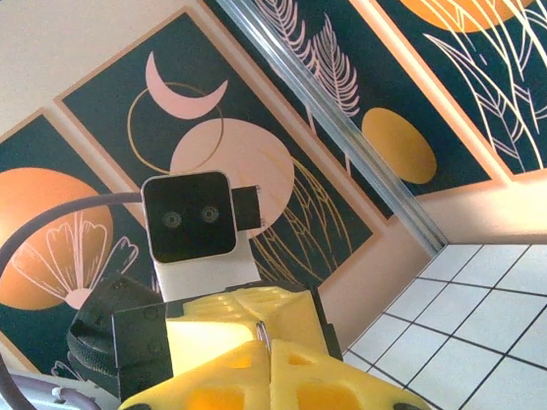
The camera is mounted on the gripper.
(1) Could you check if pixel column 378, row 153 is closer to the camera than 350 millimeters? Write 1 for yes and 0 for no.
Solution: 0
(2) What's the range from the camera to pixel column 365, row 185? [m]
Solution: approximately 0.853 meters
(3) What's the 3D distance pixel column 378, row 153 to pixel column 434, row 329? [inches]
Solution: approximately 14.8 inches
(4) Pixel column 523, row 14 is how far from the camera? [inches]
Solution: approximately 16.8 inches
